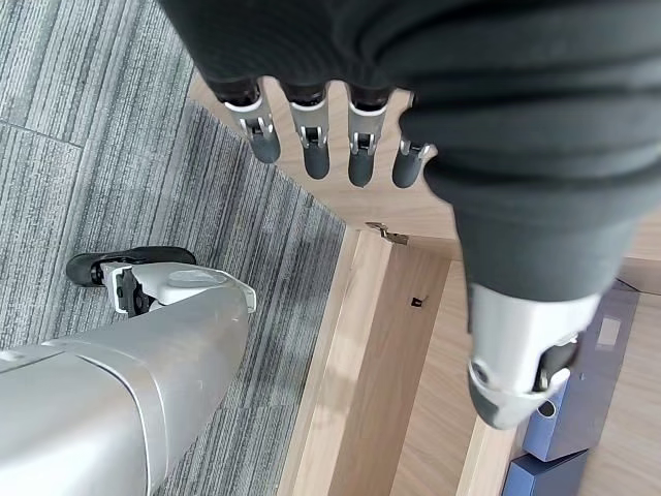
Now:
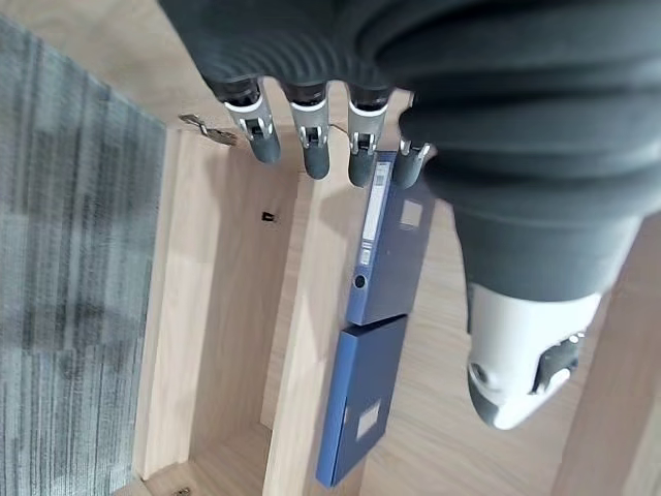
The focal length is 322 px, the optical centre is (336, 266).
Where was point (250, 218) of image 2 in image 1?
[401, 303]
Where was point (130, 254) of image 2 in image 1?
[303, 329]
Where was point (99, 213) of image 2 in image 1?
[289, 294]
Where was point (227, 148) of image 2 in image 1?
[393, 244]
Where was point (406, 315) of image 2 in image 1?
[589, 450]
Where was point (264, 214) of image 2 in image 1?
[414, 300]
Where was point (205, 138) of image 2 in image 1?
[379, 237]
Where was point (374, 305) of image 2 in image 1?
[559, 437]
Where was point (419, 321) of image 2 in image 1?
[609, 461]
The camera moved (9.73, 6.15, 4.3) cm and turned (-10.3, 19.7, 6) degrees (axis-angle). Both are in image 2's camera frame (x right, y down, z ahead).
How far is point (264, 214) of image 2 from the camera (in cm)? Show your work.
In image 1: (414, 300)
Lens distortion: small
With the camera's turn undone = (414, 300) rotated by (10.3, -19.7, -6) degrees = (302, 239)
Shift in x = 302 - 264 = 38 px
Pixels from centre = 302 - 336 = -34 px
Depth = (focal length · move right - pixels from centre · move ahead) / shift = (322 · 9.73 - (-34) · 4.3) / 38 = (3133.06 - (-146.2)) / 38 = 3279.26 / 38 = 86.3 cm
